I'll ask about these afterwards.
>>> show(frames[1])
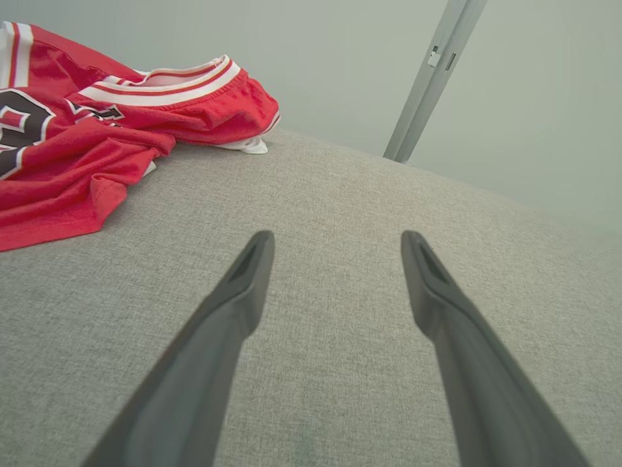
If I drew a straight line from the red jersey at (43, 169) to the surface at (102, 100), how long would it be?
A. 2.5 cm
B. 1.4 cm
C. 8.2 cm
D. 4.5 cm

C

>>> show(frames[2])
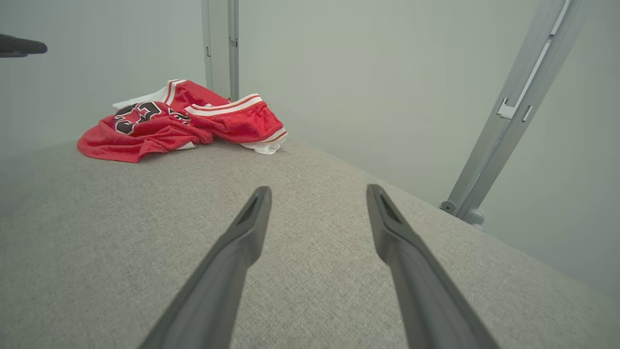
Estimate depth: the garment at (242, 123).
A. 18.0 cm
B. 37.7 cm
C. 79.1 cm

B

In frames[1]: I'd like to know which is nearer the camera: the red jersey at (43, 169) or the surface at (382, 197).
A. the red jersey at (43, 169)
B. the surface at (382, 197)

A

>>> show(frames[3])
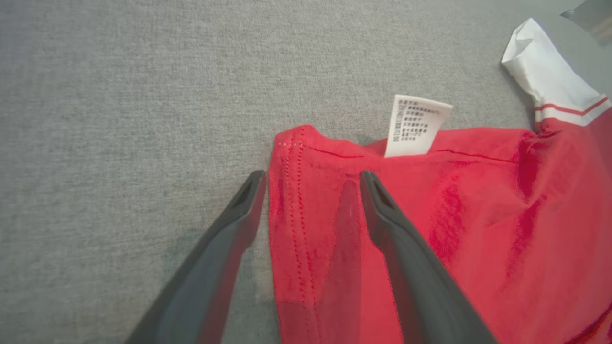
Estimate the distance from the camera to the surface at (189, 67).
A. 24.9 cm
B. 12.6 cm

B

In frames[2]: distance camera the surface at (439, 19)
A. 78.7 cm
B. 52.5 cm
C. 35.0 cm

B

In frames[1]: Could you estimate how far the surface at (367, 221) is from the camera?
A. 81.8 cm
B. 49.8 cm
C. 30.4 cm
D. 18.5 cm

C

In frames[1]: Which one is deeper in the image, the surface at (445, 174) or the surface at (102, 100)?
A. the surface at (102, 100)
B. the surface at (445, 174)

B

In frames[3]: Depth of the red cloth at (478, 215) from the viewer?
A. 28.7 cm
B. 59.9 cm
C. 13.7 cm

C

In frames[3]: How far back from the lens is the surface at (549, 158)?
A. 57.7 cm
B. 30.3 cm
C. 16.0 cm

C

